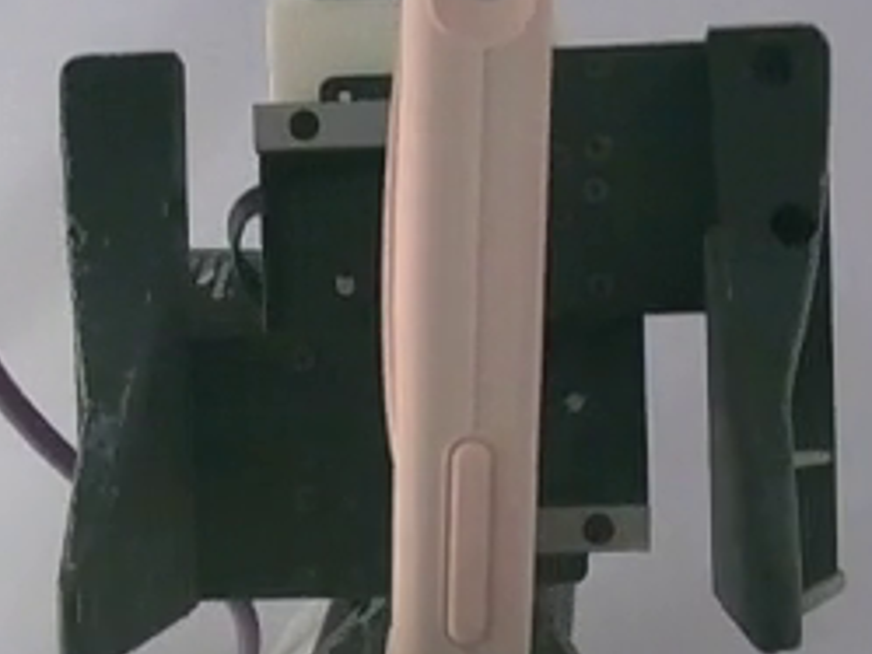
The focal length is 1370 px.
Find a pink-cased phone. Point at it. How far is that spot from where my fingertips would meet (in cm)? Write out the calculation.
Where the fingertips would meet: at (460, 648), depth ≈ 14.9 cm
Pink-cased phone: at (464, 197), depth ≈ 10.7 cm
Forward = object depth - fingertip depth = 10.7 - 14.9 = -4.2 cm
Right of the fingertips ≈ 0.1 cm
Down from the fingertips ≈ -4.0 cm
Straight-line distance = sqrt(forward^2 + right^2 + down^2) = sqrt((-4.2)^2 + 0.1^2 + (-4.0)^2) = 5.8 cm
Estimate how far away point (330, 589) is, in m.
0.253
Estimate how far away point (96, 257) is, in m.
0.230
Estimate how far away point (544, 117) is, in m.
0.107
